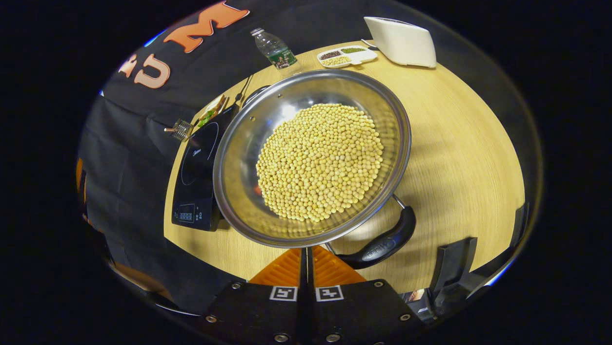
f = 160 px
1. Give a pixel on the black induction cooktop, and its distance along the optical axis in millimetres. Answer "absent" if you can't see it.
column 196, row 159, 312 millimetres
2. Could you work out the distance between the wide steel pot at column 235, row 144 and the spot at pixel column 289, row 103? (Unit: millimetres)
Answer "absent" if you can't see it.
Straight line: 117 millimetres.
